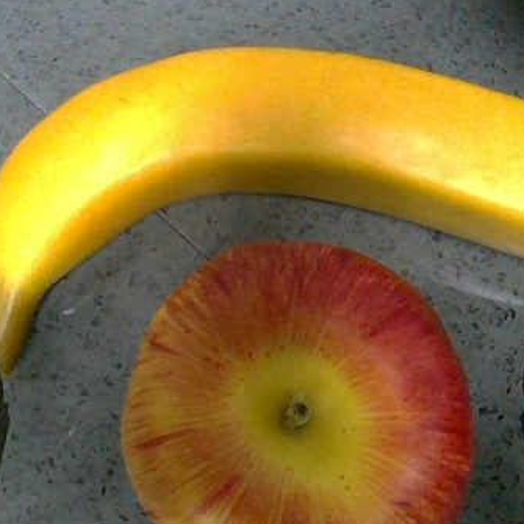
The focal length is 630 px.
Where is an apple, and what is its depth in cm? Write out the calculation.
Position in the image: (296, 416)
Opposite edges: (122, 418), (471, 418)
Apparent size = 471 - 122 = 349 px
Actual size ≈ 6.0 cm
Distance = focal length · actual size / apparent size = 630 · 6.0 / 349 = 10.8 cm
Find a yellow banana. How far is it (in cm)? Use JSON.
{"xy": [470, 161], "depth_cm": 15.2}
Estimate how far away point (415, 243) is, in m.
0.180
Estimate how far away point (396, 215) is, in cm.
17.3
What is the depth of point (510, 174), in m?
0.150
